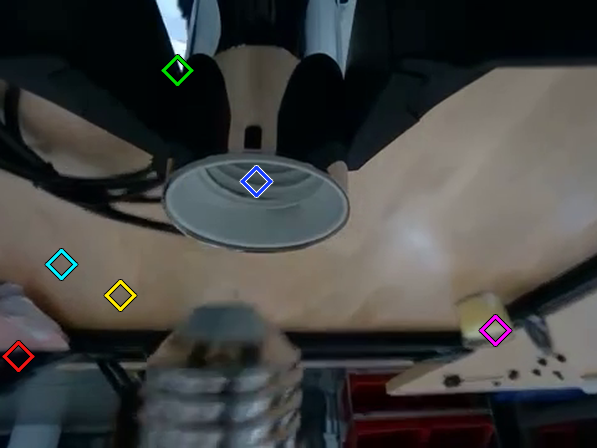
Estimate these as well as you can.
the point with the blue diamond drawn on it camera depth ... 3.8 inches.
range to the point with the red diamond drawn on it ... 17.1 inches.
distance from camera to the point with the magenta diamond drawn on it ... 16.1 inches.
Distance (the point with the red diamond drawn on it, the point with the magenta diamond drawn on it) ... 19.9 inches.
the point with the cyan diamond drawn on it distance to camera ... 12.4 inches.
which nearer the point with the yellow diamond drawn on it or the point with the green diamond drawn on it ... The point with the green diamond drawn on it.
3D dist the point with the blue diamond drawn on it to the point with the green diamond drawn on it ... 1.2 inches.
